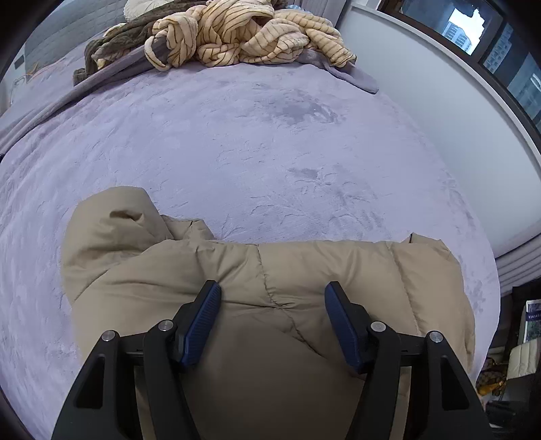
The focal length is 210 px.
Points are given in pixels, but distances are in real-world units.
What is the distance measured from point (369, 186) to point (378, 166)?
6.1 cm

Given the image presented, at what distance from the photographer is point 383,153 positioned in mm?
327

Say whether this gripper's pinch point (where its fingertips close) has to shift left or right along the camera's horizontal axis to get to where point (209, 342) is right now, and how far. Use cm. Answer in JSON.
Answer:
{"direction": "left", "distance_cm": 3.0}

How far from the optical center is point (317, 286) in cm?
12.3

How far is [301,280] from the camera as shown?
12.4 cm

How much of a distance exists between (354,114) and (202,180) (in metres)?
0.339

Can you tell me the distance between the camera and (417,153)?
0.360 metres

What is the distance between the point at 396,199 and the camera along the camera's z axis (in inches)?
11.21

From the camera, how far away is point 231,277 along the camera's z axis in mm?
122

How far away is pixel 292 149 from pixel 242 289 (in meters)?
0.226

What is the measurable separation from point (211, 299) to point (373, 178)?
0.295 m

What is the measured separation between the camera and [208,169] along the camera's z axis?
23.8 cm

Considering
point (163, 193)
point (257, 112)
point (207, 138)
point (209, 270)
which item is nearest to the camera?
point (209, 270)

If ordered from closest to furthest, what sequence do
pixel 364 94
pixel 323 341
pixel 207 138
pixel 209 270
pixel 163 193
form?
pixel 323 341 < pixel 209 270 < pixel 163 193 < pixel 207 138 < pixel 364 94

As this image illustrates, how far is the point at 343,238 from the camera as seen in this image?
231 mm

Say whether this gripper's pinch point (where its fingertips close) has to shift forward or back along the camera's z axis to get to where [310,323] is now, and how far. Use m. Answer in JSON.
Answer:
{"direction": "back", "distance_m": 0.023}

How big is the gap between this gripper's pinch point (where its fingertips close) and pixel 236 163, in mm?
174

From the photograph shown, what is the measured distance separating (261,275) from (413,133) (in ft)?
1.750

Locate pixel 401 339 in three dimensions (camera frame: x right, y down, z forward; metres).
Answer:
(0.052, 0.044, 0.064)

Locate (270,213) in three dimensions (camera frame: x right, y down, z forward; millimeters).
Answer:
(-2, -19, 227)

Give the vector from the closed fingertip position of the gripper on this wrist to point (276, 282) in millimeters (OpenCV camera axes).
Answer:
(3, -4, -8)

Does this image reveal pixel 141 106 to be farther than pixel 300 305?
Yes

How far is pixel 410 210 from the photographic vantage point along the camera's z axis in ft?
0.934

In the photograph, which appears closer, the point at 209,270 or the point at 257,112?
the point at 209,270

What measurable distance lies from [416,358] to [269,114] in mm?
355

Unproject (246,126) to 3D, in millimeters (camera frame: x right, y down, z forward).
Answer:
(-39, -157, 284)

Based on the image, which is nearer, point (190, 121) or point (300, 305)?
point (300, 305)
